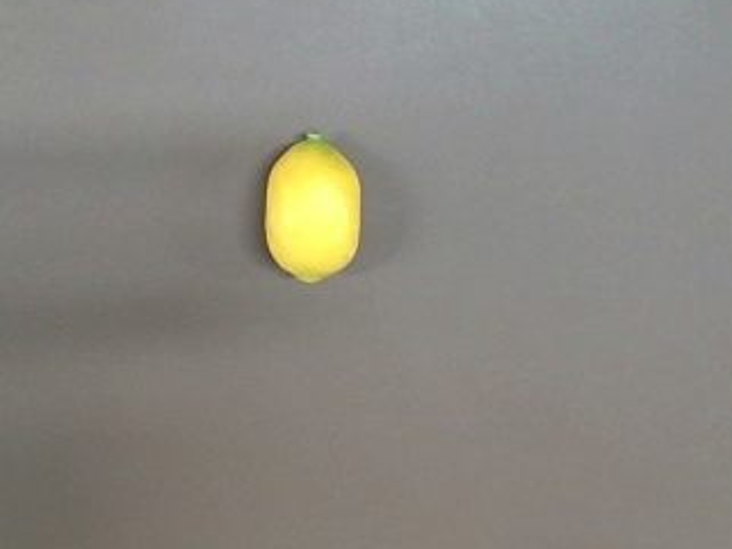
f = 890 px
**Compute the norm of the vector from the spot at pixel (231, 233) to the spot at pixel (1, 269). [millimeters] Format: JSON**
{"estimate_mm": 158}

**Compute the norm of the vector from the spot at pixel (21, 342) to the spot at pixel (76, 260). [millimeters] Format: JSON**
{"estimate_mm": 72}

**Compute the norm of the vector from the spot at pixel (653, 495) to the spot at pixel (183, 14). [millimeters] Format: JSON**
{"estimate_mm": 471}

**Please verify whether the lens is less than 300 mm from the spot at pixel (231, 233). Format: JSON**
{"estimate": false}

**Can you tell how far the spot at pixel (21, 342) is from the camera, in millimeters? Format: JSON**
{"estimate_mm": 598}

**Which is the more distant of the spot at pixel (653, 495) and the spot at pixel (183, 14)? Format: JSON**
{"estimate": "spot at pixel (653, 495)"}

